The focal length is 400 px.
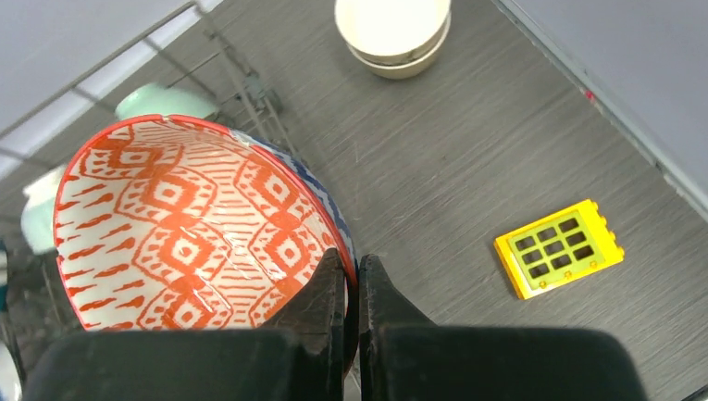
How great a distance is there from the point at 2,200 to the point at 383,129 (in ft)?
1.928

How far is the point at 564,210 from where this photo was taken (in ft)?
1.243

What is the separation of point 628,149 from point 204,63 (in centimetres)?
53.7

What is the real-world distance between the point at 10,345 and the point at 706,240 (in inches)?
28.83

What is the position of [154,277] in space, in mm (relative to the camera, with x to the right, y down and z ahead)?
(-84, 33, 169)

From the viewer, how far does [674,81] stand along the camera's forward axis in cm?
34.0

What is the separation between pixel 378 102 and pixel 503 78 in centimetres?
14.5

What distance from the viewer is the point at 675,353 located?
356 millimetres

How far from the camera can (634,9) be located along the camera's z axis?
33.1 centimetres

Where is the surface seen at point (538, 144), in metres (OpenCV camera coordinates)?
(0.200, -0.060, 0.430)

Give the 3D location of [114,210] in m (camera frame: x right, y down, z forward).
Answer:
(-0.093, 0.004, 0.156)

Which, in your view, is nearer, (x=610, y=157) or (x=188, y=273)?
(x=188, y=273)

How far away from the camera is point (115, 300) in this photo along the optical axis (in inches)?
6.25

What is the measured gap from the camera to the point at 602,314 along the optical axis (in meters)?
0.378

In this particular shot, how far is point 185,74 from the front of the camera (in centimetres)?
57.2

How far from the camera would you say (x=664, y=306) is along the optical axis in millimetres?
367

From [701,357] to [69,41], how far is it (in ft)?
2.621

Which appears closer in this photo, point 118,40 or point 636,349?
point 636,349

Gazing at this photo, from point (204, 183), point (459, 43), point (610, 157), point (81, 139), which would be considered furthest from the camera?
point (81, 139)

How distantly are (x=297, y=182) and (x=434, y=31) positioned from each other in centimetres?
33.0

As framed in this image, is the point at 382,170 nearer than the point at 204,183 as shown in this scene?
No

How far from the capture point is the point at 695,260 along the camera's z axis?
36.9 centimetres

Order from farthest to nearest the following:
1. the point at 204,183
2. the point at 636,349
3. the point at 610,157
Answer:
the point at 610,157 > the point at 636,349 > the point at 204,183
